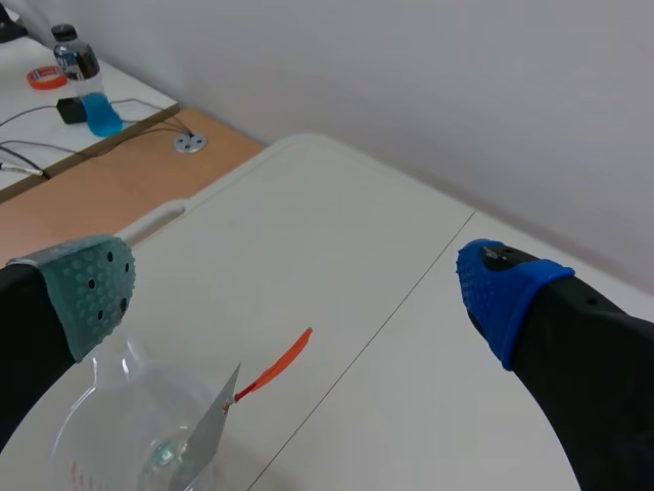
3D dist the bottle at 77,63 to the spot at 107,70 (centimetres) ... 34.5
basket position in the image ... no basket visible
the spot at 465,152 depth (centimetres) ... 60.4
